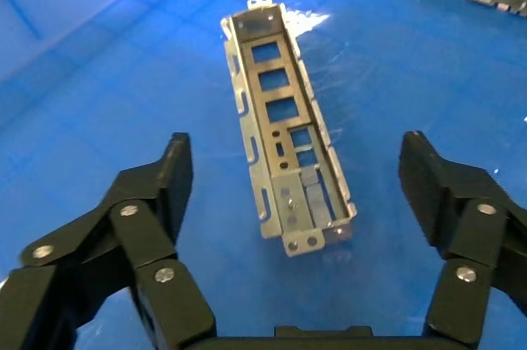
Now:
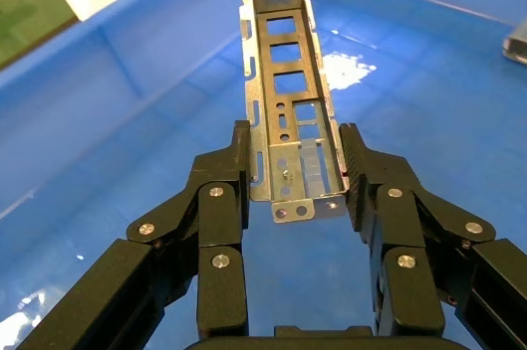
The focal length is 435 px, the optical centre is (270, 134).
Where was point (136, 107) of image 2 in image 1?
[37, 50]
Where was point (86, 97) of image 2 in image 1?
out of view
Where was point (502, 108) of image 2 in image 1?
[416, 35]
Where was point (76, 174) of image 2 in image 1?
out of view
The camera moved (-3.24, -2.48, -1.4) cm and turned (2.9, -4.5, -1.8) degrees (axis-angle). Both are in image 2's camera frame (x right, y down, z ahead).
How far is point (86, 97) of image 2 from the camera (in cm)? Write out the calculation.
Same point in image 1: out of view, so can't triangulate
Estimated depth ≈ 27.4 cm
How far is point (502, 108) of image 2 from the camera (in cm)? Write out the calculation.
Same point in image 1: (416, 35)
Lens distortion: small
With the camera's turn undone = (416, 35) rotated by (-2.9, 4.5, 1.8) degrees = (456, 61)
Parallax in y = 61 - 108 = -47 px
Pixels from centre = 61 - 134 = -73 px
Depth = (focal length × move down - pixels from centre × move ahead) / parallax = (435 × (-2.48) - (-73) × (-1.4)) / (-47) = (-1078.8 - 102.2) / (-47) = -1181 / (-47) = 25.1 cm
